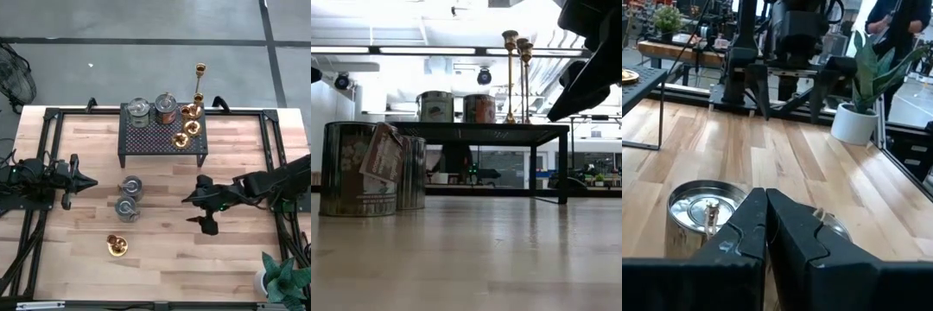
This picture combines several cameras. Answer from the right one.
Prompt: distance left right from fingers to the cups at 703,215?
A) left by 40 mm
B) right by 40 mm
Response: A

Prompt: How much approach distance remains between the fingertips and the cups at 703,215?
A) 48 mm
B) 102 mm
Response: B

